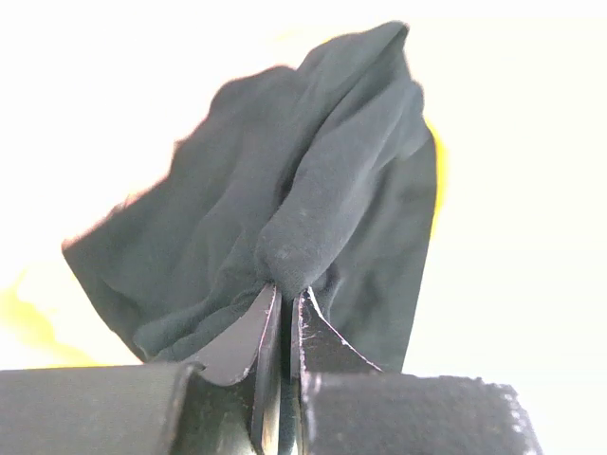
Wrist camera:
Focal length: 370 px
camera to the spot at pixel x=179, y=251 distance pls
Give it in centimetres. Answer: The camera is 26.3 cm from the spot at pixel x=179, y=251.
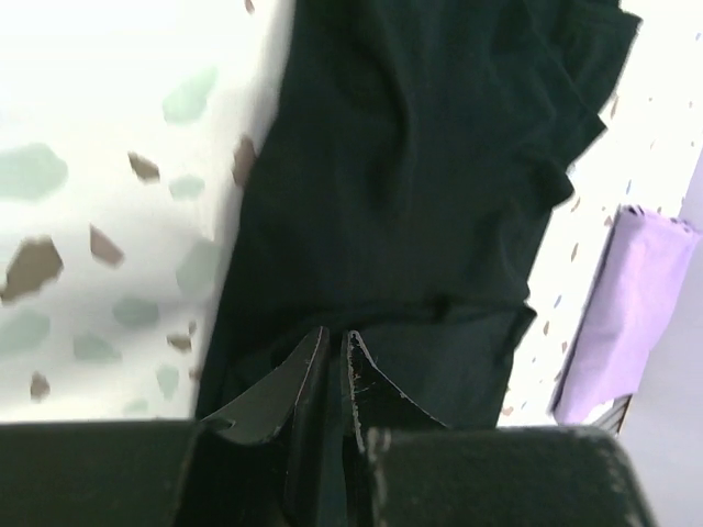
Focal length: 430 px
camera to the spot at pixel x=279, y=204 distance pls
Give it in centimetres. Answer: The camera is 16.3 cm from the spot at pixel x=279, y=204.
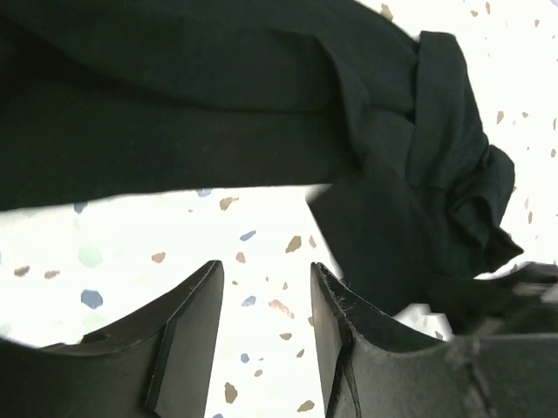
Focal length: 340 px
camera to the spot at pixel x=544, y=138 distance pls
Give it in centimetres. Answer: The camera is 49.5 cm from the spot at pixel x=544, y=138.
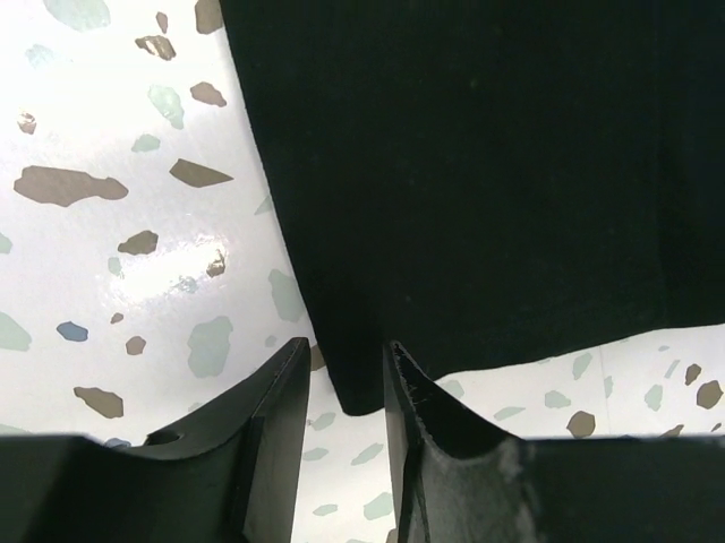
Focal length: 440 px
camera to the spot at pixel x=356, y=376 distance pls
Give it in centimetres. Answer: The camera is 17.7 cm from the spot at pixel x=356, y=376.
